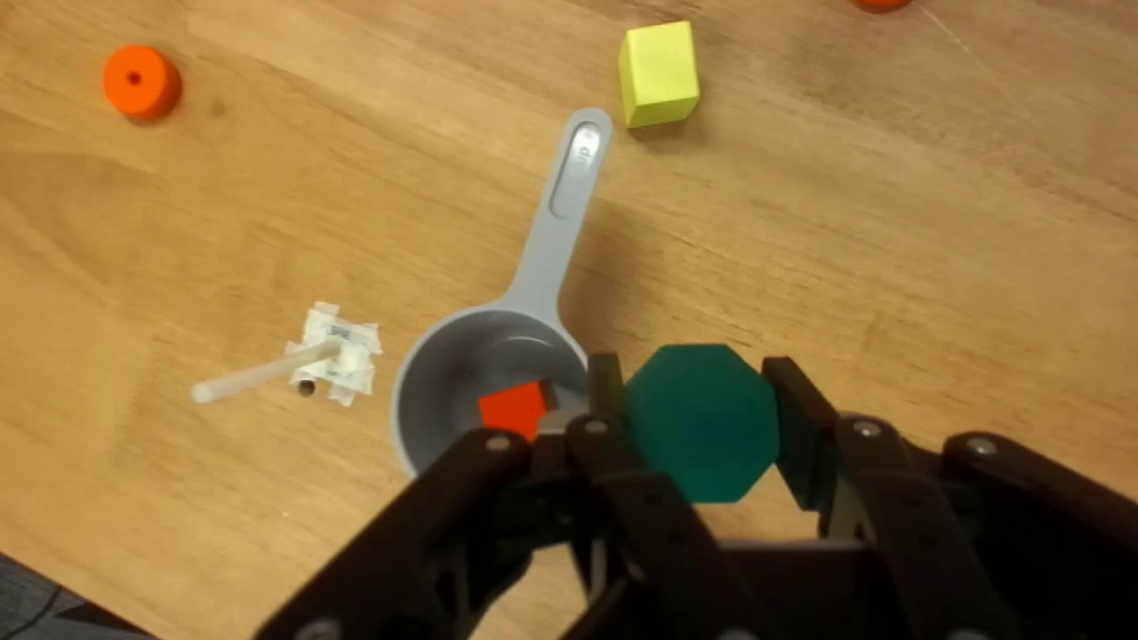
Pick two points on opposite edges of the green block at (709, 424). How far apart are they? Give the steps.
Physical size ~ 3.8 cm
Edges: (644, 364), (763, 473)
Apparent size = sqrt((763 - 644)**2 + (473 - 364)**2) = 161 px
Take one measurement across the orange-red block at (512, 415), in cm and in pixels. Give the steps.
Physical size ~ 3.0 cm
Edges: (483, 423), (551, 406)
Apparent size = sqrt((551 - 483)**2 + (423 - 406)**2) = 70 px
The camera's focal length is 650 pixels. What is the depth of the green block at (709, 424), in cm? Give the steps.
Distance from the camera = focal length * physical size / apparent size = 650 * 3.8 / 161 = 15.3 cm
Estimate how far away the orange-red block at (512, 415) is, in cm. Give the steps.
Distance from the camera = focal length * physical size / apparent size = 650 * 3.0 / 70 = 27.9 cm
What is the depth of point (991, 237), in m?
0.292
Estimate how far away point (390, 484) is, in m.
0.324
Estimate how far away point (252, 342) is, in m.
0.334
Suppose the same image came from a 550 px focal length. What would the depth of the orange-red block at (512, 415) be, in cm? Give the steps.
Distance from the camera = focal length * physical size / apparent size = 550 * 3.0 / 70 = 23.6 cm
